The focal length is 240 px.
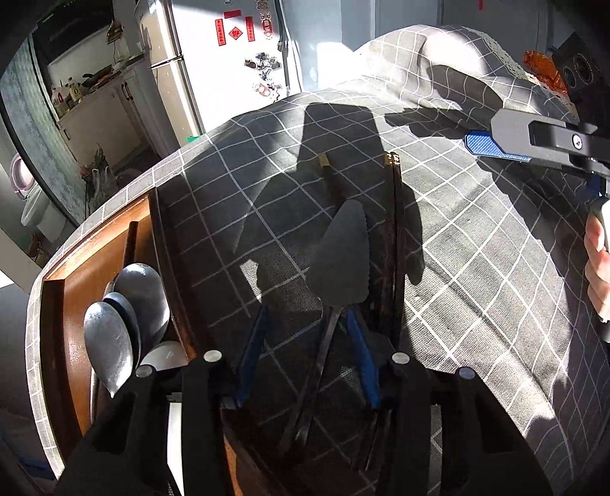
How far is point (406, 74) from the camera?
29.3cm

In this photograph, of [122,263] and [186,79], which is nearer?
[122,263]

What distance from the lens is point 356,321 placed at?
10.7 centimetres

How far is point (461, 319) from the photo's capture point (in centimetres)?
11.7

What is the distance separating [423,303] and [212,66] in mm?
785

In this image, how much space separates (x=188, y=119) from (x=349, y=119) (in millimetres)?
583

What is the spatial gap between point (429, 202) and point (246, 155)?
178mm

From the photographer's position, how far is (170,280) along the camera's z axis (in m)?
0.119

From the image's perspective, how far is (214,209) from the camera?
0.183m

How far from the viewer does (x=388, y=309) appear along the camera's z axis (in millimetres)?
127

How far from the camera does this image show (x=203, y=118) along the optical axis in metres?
0.612

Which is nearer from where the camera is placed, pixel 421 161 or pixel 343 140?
pixel 421 161

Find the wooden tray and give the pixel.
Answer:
(87, 263)

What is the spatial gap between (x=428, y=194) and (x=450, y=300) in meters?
0.097

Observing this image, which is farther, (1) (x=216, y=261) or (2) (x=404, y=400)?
(1) (x=216, y=261)

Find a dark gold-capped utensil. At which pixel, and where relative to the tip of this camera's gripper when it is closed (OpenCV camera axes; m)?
(329,176), offset (0.024, -0.101, 0.063)

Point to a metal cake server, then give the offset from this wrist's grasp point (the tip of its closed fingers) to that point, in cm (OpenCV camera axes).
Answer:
[343, 260], offset (2.5, -3.0, 1.1)

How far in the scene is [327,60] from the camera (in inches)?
22.96

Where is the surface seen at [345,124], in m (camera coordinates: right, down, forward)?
(0.051, -0.153, 0.247)

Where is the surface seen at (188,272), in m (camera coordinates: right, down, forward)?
(-0.081, 0.014, 0.151)
